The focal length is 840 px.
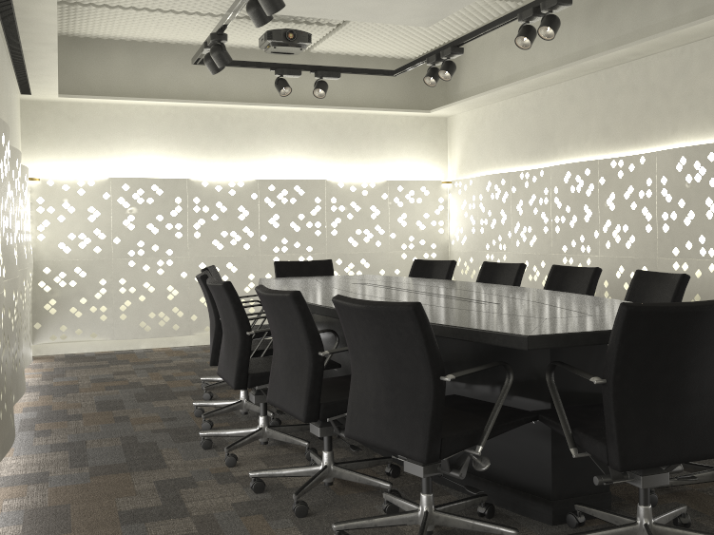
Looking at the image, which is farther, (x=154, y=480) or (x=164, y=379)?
(x=164, y=379)

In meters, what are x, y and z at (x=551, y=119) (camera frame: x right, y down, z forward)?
(1.46, -1.11, 6.22)

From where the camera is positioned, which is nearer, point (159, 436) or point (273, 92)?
point (159, 436)

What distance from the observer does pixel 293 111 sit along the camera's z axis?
747cm

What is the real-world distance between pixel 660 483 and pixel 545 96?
4415mm

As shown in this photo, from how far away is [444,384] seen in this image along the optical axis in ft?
7.69

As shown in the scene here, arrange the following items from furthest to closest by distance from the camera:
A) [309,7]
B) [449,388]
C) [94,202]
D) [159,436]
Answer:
[94,202] → [309,7] → [159,436] → [449,388]

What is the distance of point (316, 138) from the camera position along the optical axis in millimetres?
7544

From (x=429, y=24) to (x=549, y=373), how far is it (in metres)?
2.97

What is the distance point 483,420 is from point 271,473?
0.97 metres

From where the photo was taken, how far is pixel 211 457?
3.65 metres

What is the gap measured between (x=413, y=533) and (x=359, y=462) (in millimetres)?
553

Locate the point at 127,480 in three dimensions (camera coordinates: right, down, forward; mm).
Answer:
(-882, 821, 3349)

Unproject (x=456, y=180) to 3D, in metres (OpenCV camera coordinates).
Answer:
(0.92, -0.80, 7.68)

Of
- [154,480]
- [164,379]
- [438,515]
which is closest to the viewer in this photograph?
[438,515]

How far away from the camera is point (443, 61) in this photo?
17.1ft

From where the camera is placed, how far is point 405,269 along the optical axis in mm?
7725

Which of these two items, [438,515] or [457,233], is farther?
[457,233]

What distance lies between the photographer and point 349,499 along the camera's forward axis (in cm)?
302

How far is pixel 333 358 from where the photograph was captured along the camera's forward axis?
4.21 meters

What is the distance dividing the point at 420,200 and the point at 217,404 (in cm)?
396

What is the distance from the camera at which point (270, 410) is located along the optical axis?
180 inches

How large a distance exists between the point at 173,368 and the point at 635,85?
3.69m
